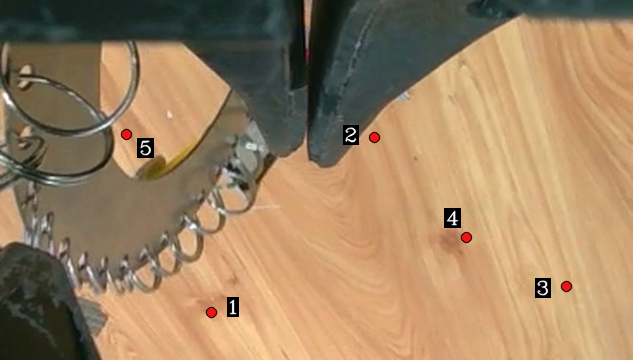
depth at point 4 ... 38.1 centimetres.
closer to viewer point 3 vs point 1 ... Point 3.
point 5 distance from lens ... 41.1 centimetres.
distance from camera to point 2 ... 36.5 centimetres.
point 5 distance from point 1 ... 13.4 centimetres.
